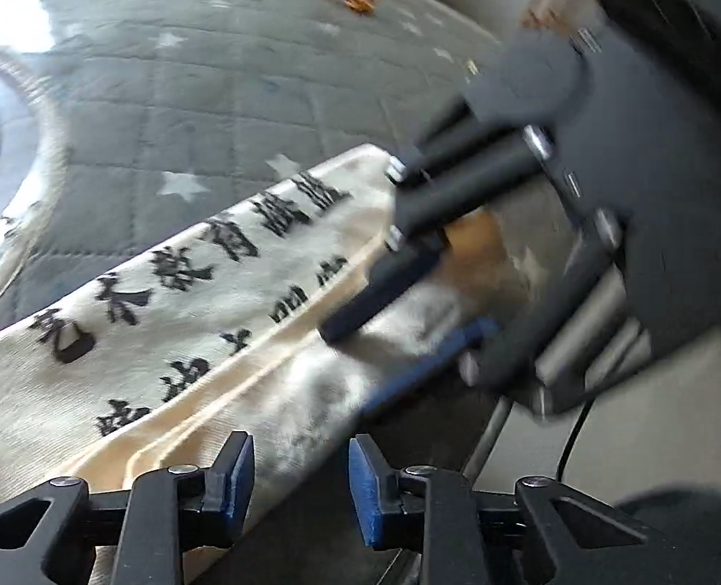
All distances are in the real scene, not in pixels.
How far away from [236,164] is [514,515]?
25.9cm

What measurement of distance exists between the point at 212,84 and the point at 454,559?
350 mm

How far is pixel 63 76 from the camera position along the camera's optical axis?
0.309 meters

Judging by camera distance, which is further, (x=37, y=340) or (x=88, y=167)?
(x=88, y=167)

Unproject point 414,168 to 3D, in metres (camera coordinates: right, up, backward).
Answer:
(0.019, 0.043, -0.185)

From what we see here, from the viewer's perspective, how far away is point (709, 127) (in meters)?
0.135

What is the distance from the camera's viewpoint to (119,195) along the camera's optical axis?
260 mm

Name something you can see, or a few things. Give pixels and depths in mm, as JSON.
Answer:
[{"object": "bench", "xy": [232, 61], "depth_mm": 373}]

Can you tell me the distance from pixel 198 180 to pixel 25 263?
0.347 feet

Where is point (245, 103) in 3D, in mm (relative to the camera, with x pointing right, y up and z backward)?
(-75, 128, -343)

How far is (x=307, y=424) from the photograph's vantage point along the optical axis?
0.648ft

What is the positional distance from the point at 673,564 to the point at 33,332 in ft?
0.699

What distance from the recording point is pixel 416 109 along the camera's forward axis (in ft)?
1.341

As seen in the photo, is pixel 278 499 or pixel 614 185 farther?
pixel 278 499

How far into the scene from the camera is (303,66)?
399mm

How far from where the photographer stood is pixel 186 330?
8.26 inches

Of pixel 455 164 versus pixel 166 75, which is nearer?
pixel 455 164

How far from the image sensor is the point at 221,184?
288 millimetres
